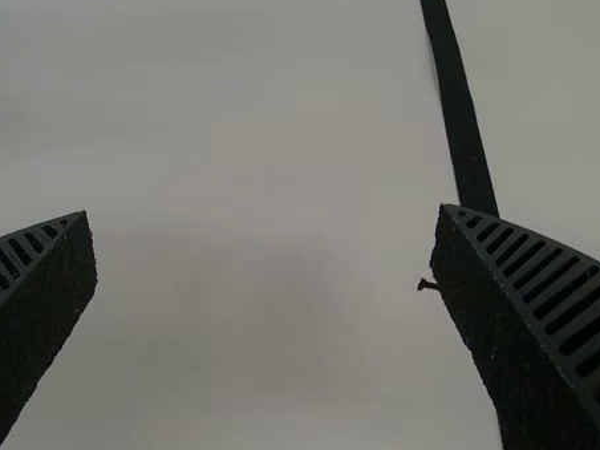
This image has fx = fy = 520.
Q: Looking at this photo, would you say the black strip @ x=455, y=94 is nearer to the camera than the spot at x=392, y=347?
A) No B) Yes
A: A
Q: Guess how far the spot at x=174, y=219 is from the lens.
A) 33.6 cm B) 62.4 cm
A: A
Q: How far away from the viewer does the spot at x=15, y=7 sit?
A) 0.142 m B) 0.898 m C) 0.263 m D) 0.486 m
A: D
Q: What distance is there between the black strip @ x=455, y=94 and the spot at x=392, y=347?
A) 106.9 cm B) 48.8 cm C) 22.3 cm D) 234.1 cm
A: C
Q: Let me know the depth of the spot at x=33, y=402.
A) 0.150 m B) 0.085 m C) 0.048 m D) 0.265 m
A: D
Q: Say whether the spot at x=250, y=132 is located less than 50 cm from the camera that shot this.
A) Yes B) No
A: A
